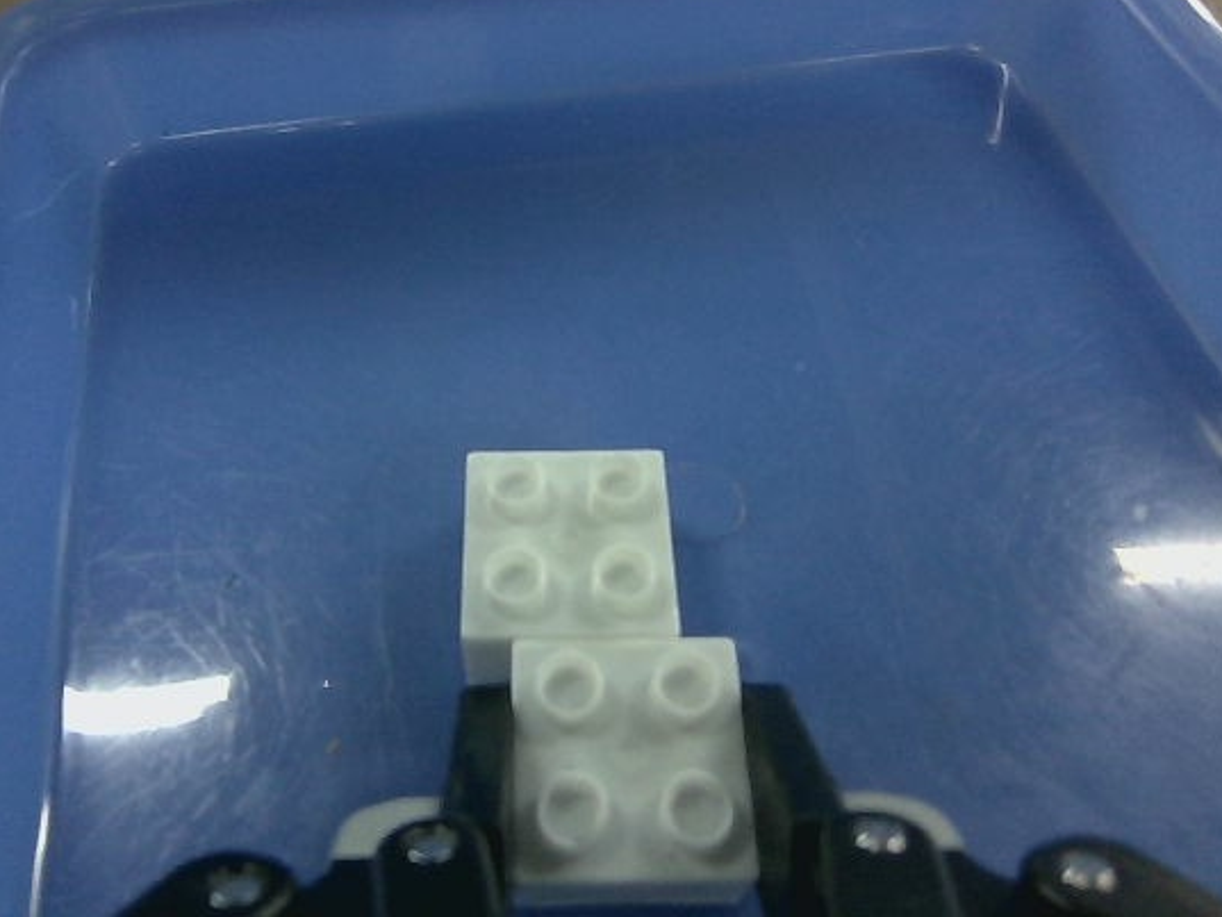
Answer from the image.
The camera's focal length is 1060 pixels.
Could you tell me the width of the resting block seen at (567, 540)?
Best guess: 0.032 m.
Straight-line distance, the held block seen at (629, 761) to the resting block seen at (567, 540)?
I'd say 0.034 m.
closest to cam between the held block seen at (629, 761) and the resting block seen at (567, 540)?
That's the held block.
